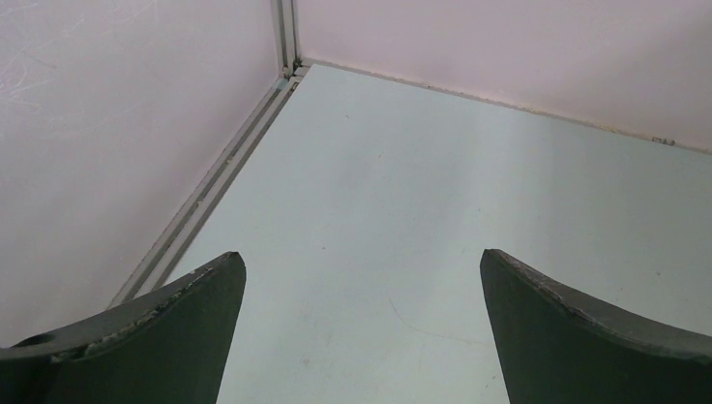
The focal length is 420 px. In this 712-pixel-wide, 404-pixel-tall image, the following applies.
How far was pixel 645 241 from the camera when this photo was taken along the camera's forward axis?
0.50m

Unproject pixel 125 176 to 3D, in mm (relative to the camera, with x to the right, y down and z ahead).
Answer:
(-246, -27, 449)

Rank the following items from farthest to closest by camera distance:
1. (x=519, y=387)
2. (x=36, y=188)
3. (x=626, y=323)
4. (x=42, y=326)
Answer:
(x=42, y=326) > (x=36, y=188) > (x=519, y=387) > (x=626, y=323)

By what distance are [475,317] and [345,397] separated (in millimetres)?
155

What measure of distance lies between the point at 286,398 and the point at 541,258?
1.044ft

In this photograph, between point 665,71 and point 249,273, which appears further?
point 665,71

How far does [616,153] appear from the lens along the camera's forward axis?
1.960 feet

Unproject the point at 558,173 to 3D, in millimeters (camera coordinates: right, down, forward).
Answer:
(280, -39, 566)

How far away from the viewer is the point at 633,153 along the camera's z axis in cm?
59.9

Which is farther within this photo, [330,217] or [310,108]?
[310,108]

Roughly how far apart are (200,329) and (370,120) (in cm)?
53.3

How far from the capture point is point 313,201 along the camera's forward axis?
0.52 metres

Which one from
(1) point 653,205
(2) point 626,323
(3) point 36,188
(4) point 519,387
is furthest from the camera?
(1) point 653,205

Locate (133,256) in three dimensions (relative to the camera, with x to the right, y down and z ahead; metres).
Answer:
(-0.261, 0.064, 0.493)

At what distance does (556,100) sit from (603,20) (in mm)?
129

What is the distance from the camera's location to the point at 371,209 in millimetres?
513

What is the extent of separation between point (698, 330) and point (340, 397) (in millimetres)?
386

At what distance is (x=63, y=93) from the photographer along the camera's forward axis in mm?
356

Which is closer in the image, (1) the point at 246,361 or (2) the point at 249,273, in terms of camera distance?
(1) the point at 246,361

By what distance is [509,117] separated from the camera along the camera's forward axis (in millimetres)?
635

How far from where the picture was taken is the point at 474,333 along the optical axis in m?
0.42

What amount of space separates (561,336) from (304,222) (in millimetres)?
423

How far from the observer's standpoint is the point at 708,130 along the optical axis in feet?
1.97
